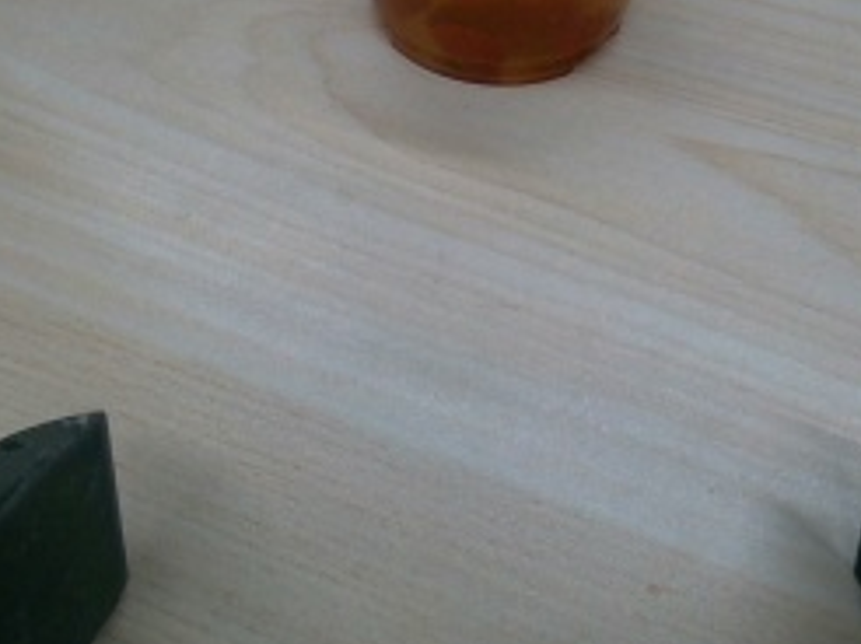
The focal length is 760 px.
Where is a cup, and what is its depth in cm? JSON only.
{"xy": [502, 12], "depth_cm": 12.4}
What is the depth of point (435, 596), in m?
0.10
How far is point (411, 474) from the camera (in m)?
0.10
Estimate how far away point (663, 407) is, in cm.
10.7
